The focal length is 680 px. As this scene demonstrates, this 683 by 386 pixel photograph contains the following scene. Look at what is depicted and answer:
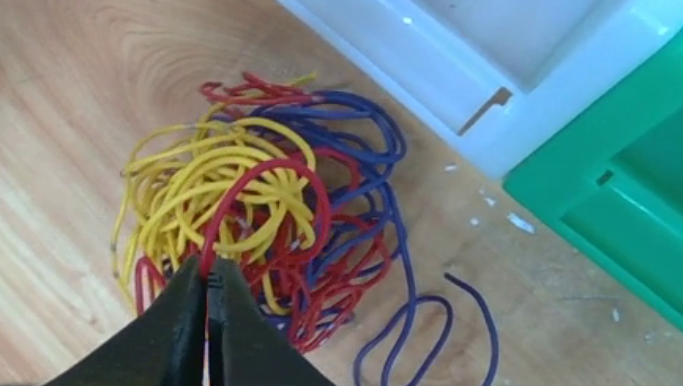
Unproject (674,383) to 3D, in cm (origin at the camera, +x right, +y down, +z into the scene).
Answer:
(9.6, 5.6, 21.6)

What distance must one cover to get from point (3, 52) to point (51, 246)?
0.07 meters

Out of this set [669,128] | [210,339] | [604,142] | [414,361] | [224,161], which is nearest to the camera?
[210,339]

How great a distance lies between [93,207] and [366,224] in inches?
3.97

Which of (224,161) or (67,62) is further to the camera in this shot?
(67,62)

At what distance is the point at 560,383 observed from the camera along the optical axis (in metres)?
0.22

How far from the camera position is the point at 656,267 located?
17.6 centimetres

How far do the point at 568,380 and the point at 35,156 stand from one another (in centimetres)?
19.6

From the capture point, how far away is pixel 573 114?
0.512ft

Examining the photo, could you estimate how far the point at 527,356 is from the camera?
0.22 meters

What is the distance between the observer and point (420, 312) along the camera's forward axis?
224mm

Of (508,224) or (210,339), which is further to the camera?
(508,224)

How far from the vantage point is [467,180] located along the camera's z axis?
218 mm

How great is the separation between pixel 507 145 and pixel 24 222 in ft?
0.58

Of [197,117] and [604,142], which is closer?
[604,142]

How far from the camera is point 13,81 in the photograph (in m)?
0.24

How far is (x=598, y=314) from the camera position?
21.7 cm

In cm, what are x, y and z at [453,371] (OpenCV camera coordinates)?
(3.5, 5.7, 22.5)

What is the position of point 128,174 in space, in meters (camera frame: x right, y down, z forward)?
(-0.070, -0.006, 0.216)

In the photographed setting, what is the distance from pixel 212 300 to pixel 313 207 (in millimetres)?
82

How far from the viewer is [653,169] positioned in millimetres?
207

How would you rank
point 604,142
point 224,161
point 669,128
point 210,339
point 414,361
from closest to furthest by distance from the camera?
point 210,339, point 604,142, point 224,161, point 669,128, point 414,361

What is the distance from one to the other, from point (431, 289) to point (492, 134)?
0.07 metres
